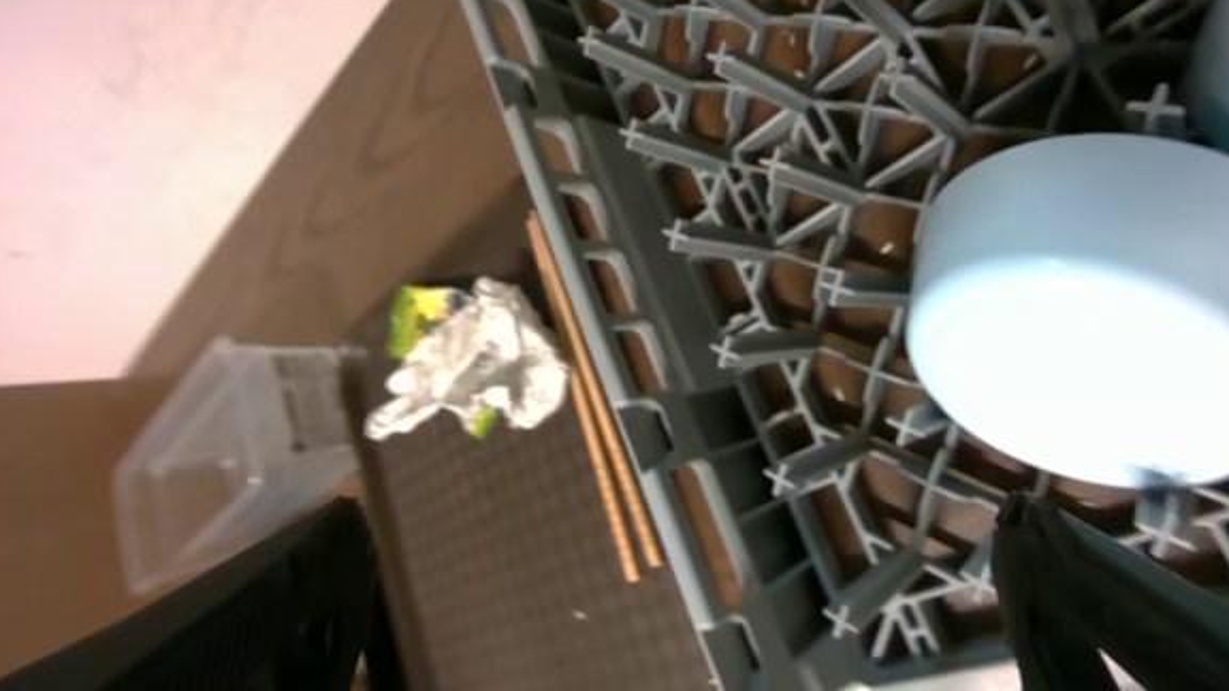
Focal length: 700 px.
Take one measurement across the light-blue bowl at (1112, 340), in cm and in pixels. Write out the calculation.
Physical span ≈ 10.6 cm
Edge pixels: (1083, 481), (1168, 139)
Span in pixels = √((1168 - 1083)² + (481 - 139)²) = 352 px
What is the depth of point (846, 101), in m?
0.331
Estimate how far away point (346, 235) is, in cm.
62.4
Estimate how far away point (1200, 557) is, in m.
0.249
